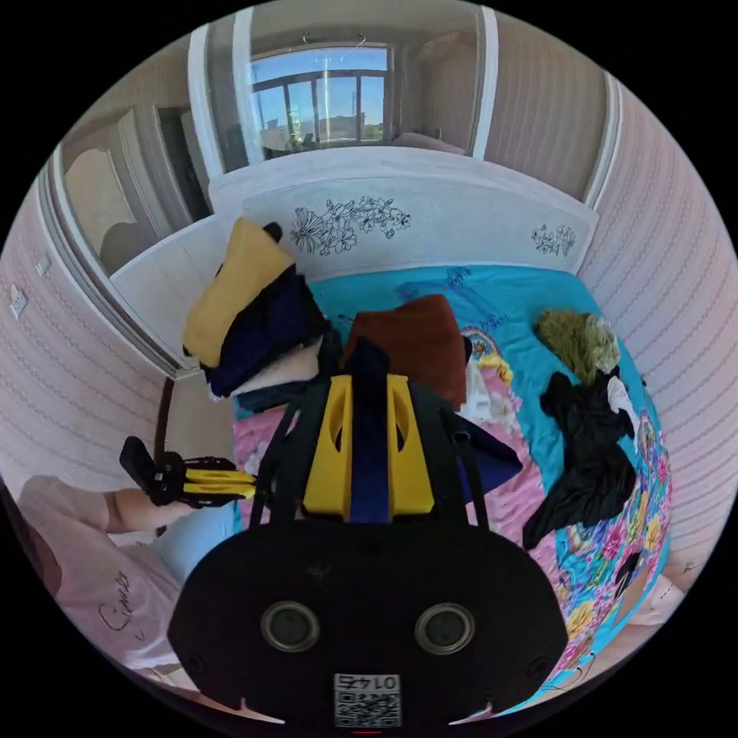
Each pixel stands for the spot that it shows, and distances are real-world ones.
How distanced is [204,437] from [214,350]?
38.70 inches

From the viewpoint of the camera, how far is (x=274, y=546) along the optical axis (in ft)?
0.138

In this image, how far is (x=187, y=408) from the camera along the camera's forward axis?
106.8 centimetres

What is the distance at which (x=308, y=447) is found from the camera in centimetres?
7.7

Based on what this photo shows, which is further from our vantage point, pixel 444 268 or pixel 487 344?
pixel 444 268

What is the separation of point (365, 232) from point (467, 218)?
378 mm

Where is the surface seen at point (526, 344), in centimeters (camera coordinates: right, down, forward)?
(54.6, -11.0, 61.1)

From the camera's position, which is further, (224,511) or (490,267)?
(490,267)

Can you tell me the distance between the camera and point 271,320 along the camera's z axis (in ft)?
1.191

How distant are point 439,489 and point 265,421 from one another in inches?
20.56

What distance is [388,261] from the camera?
70.7cm

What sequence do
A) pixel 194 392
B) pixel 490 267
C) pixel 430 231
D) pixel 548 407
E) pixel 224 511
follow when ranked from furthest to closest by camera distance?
pixel 194 392
pixel 490 267
pixel 430 231
pixel 548 407
pixel 224 511

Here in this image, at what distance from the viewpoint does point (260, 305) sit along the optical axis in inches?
14.08

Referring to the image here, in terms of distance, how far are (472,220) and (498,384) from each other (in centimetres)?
59.3

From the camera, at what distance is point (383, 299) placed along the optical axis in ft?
2.112

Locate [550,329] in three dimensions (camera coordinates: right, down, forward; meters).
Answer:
(0.656, -0.167, 0.594)

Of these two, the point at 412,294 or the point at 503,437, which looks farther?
the point at 412,294

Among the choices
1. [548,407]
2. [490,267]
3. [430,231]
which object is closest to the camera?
[548,407]

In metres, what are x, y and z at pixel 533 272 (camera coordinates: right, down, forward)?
(0.789, -0.488, 0.763)

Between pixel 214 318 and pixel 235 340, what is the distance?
7.2 centimetres

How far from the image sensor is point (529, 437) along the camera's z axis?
0.463 m

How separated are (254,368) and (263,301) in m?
0.135

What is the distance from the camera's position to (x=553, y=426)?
0.475 m
